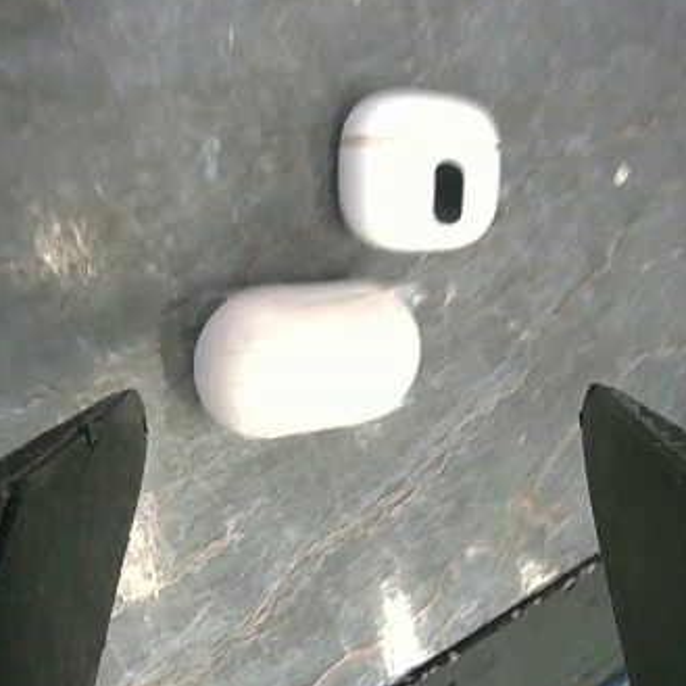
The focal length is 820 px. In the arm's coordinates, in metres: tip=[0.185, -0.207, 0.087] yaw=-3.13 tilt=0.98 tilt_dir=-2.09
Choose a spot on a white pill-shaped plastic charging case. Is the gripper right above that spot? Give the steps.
White pill-shaped plastic charging case: pixel (418, 151)
Going straight down, the gripper lands at: (207, 371)
Error right in the image ~ 0.060 m
Error up in the image ~ 0.056 m
Image right, in the arm's axes = (cos(yaw), sin(yaw)) = (cos(-3.13), sin(-3.13)) = (-1.000, -0.012)
Image up, in the arm's axes = (-sin(yaw), cos(yaw)) = (0.012, -1.000)
Move = error right * image right + error up * image up = 0.060 * (-1.000, -0.012) + 0.056 * (0.012, -1.000) = (-0.059, -0.057) m
Target = tip + move = (0.185, -0.207) + (-0.059, -0.057) = (0.126, -0.264) m
Distance to move = sqrt((-0.059)**2 + (-0.057)**2) = 0.082 m
Lined up (within 0.02 m)? 0.082 >= 0.02, so no
